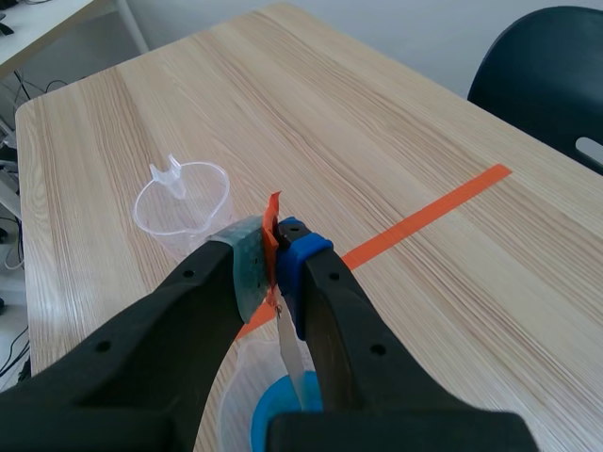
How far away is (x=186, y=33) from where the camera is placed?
44.87 inches

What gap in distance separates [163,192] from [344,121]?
261 millimetres

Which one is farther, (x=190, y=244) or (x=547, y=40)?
(x=547, y=40)

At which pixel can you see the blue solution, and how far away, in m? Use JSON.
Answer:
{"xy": [273, 398], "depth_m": 0.275}

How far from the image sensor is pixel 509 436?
0.140 feet

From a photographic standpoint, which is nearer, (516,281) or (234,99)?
(516,281)

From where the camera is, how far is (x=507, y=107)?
1.782ft

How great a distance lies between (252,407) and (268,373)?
0.03 metres

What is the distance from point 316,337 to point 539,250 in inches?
12.98

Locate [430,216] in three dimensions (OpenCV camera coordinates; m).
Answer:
(0.128, -0.008, 0.386)

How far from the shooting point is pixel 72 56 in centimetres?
125.1

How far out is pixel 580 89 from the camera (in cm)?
47.4

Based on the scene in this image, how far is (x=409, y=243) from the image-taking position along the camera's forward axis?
1.215 ft

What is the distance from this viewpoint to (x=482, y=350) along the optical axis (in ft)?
0.97

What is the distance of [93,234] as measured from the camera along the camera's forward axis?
451 mm

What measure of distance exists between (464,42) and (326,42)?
13.14 inches

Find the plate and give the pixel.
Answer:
(292, 353)

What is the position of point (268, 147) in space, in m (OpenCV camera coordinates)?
(-0.053, -0.103, 0.498)
